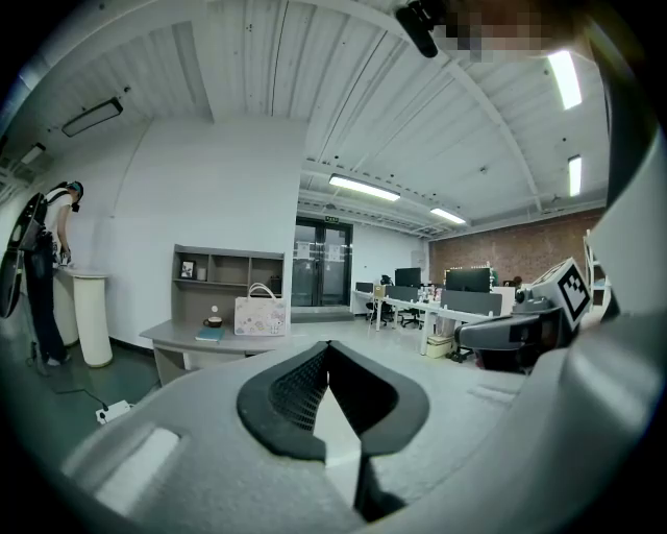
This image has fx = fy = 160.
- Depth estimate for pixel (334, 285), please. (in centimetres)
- 421.0 centimetres
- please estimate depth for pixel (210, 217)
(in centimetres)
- 110.0 centimetres
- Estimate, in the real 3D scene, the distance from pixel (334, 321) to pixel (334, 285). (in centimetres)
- 97.5 centimetres
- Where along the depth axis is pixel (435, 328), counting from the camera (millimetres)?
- 2207 millimetres
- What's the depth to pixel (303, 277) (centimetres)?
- 399.3 centimetres
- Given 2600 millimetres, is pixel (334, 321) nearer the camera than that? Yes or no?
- no
